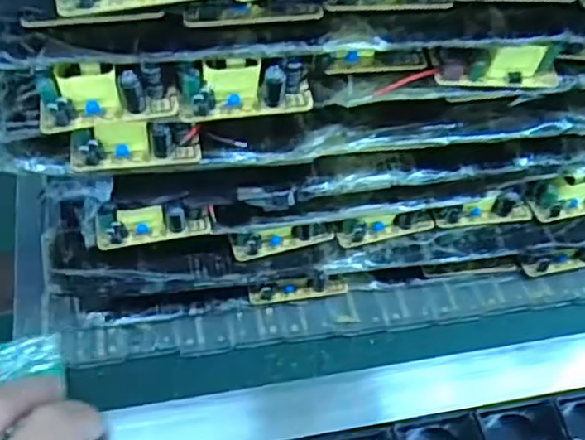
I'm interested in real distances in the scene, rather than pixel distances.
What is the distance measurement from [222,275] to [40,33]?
0.169 m

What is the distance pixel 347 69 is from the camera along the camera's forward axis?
0.332 meters

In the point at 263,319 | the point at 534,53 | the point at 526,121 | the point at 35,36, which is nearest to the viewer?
the point at 35,36

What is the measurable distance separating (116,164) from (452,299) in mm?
238

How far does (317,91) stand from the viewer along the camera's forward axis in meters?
0.326

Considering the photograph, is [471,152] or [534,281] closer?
[471,152]

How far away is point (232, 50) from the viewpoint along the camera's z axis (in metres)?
0.299

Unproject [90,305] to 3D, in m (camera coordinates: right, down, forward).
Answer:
(-0.127, 0.053, 0.403)

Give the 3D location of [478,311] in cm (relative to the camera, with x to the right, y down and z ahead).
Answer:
(12.1, 6.0, 43.7)

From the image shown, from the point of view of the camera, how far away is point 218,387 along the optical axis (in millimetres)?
403

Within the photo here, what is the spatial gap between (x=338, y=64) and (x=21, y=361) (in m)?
0.211

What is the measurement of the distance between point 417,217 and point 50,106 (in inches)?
9.17

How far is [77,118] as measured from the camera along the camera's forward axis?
0.300 meters

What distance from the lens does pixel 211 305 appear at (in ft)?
1.343

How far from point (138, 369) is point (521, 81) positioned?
0.877 feet

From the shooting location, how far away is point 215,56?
0.298 meters

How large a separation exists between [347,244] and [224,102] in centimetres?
13.8

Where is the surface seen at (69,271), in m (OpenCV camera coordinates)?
(-0.133, 0.030, 0.381)

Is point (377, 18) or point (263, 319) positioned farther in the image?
point (263, 319)

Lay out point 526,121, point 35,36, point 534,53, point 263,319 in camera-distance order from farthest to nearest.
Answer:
point 263,319
point 526,121
point 534,53
point 35,36

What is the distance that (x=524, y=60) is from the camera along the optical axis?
0.335 m

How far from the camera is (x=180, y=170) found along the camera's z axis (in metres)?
0.336

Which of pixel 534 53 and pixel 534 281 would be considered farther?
pixel 534 281
